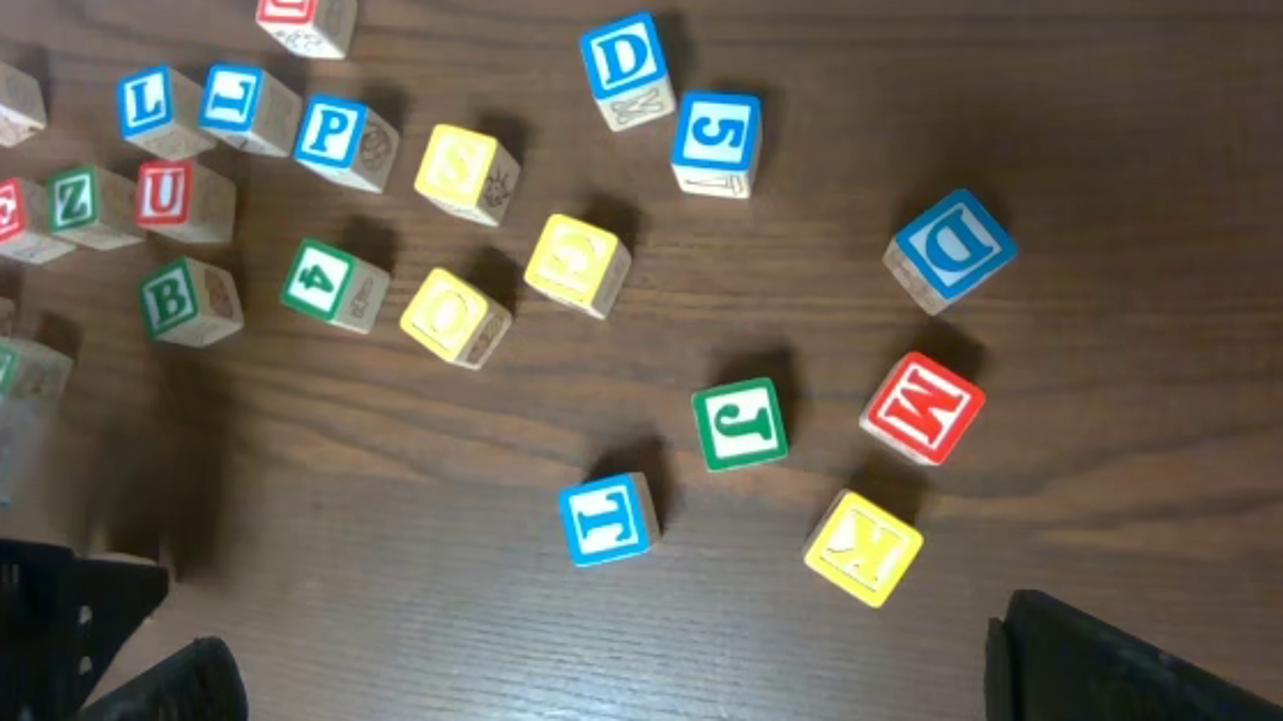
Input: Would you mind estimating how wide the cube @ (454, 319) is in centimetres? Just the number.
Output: 3.9
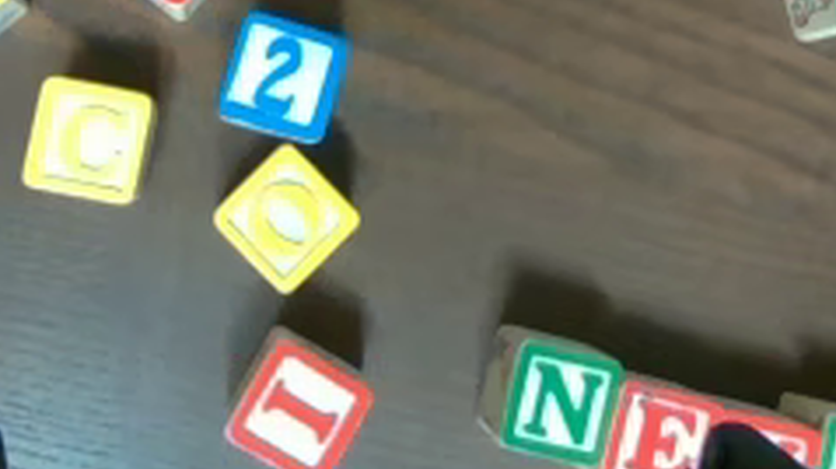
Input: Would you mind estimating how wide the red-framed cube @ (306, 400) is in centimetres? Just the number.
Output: 3.2
